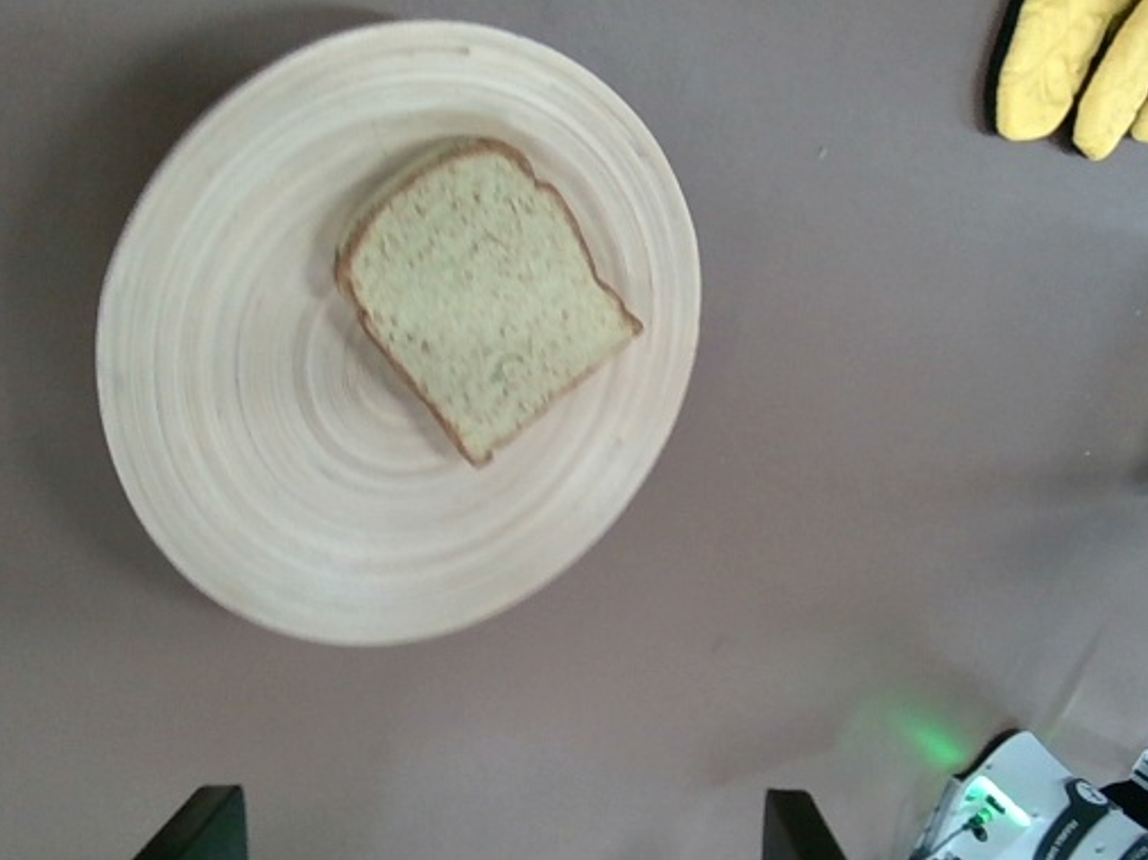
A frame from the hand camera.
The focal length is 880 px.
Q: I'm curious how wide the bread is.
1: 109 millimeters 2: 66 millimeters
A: 1
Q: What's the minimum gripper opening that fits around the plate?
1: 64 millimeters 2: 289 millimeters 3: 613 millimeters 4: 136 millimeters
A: 2
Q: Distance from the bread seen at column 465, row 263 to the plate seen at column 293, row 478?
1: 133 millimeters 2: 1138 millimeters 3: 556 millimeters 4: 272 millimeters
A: 1
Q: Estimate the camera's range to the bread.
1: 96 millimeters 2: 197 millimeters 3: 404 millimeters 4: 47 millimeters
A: 3
